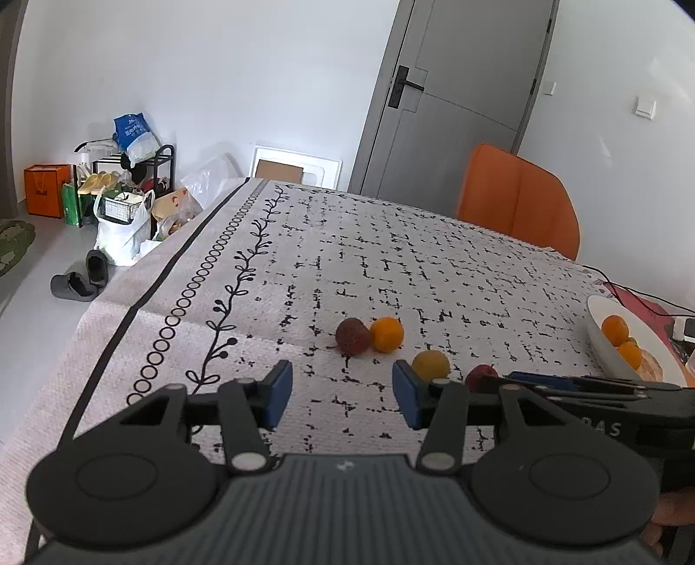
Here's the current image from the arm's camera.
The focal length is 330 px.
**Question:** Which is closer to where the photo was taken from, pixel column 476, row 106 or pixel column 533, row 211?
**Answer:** pixel column 533, row 211

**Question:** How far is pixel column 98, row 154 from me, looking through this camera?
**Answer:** 129 cm

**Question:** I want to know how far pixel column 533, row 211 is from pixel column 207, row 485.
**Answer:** 100 cm

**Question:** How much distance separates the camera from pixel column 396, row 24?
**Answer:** 119 cm

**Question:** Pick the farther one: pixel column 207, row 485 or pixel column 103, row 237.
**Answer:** pixel column 103, row 237

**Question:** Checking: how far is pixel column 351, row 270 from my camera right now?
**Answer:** 31 cm

